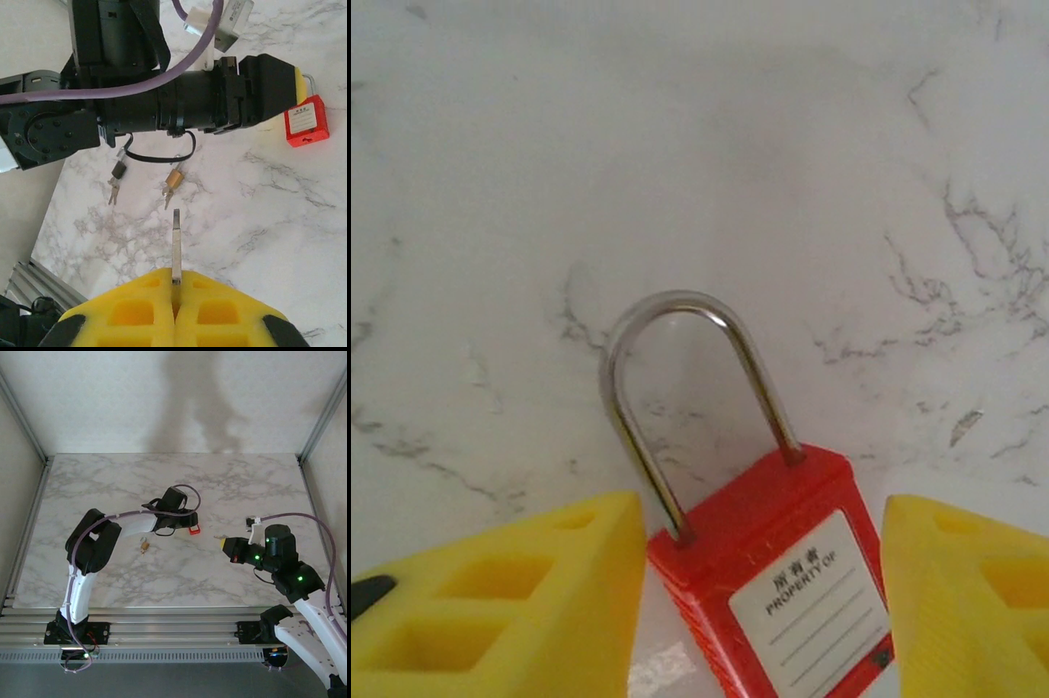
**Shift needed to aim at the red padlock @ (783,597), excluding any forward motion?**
About 3 millimetres to the right and 16 millimetres down.

